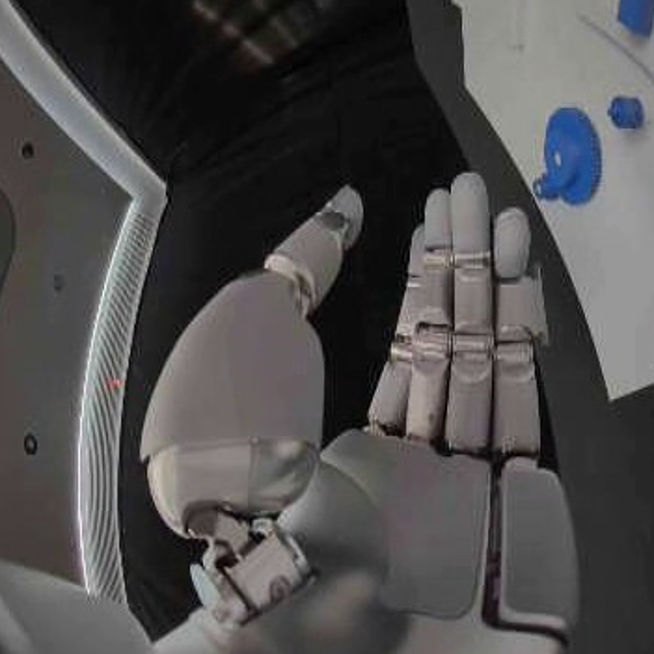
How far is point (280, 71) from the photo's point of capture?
98.2 centimetres

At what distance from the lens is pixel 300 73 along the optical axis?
0.999 meters

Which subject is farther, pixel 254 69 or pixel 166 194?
pixel 166 194

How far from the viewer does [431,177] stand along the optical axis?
2.393ft

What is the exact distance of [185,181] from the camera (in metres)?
1.382

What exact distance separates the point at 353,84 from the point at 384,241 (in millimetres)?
741

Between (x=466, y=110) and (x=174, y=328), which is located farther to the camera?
(x=174, y=328)

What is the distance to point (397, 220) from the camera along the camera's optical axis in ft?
2.456

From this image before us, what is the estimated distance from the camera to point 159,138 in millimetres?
1167

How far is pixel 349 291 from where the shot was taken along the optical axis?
768 millimetres

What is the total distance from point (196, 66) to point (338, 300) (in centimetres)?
114.7

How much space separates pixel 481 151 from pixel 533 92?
194 millimetres

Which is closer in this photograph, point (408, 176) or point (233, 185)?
point (408, 176)

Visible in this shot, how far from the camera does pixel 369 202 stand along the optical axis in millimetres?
794

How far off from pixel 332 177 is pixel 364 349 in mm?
535

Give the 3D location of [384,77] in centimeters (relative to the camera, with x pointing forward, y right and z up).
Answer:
(91.7, 24.6, 91.3)

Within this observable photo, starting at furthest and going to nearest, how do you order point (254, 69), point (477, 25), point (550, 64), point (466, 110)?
point (254, 69) → point (466, 110) → point (477, 25) → point (550, 64)

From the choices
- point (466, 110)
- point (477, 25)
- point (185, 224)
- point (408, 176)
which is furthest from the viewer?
point (185, 224)

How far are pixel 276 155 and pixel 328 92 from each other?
0.372m

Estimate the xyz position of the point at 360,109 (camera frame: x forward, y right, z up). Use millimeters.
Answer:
(924, 129, 747)

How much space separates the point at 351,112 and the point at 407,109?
0.249 m

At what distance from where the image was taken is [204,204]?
121.2cm

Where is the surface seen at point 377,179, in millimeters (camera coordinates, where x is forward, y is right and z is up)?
(810, 170, 408)
